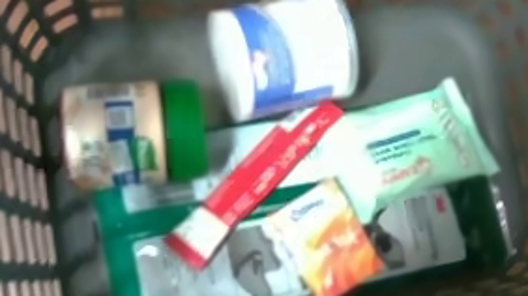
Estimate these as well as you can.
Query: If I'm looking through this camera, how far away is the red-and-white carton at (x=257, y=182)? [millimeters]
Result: 429
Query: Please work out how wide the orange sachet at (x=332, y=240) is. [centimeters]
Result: 5.1
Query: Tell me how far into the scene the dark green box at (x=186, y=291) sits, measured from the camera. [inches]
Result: 16.3
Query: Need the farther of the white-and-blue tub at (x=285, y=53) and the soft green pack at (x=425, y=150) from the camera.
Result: soft green pack
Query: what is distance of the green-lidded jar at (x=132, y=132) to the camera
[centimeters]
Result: 36.4
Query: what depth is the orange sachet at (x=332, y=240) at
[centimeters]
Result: 41.8
